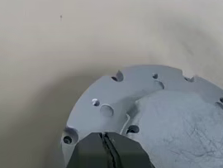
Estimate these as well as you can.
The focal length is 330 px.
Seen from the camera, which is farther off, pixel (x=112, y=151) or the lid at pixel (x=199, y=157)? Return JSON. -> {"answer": "lid at pixel (x=199, y=157)"}
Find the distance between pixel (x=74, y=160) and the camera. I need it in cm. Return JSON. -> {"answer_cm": 7.6}
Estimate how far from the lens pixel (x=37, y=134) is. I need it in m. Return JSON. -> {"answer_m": 0.127}
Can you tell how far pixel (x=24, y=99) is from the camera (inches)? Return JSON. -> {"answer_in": 5.2}
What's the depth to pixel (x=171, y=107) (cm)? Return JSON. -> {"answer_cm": 12.1}
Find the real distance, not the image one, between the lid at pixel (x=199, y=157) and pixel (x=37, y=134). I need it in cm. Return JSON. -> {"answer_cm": 6.1}
